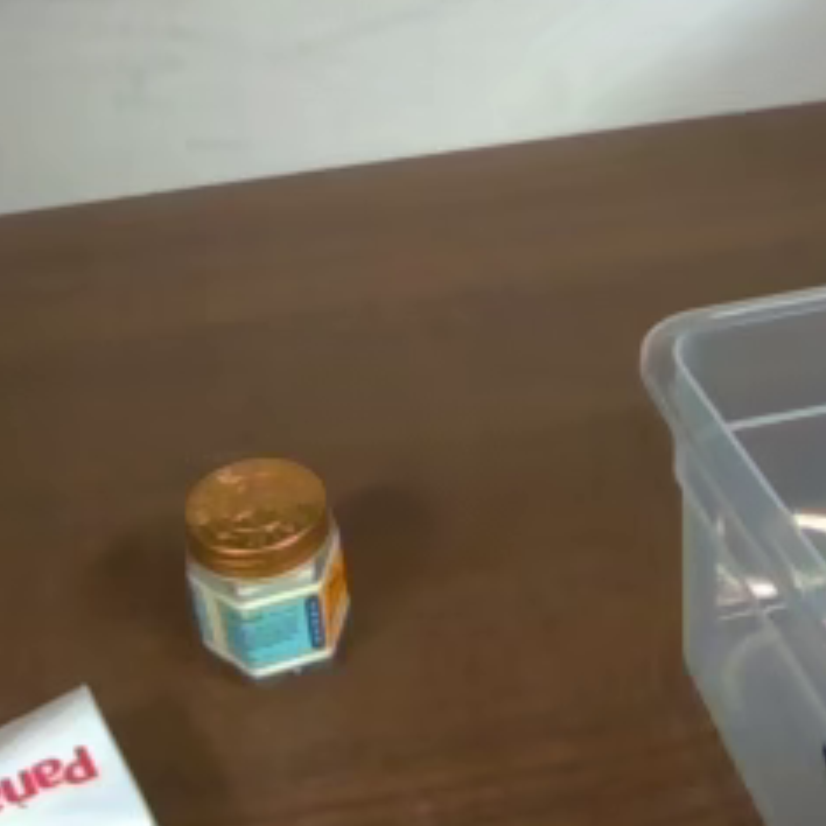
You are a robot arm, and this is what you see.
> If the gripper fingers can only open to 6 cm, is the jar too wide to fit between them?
No.
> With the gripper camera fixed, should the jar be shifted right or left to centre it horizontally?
right
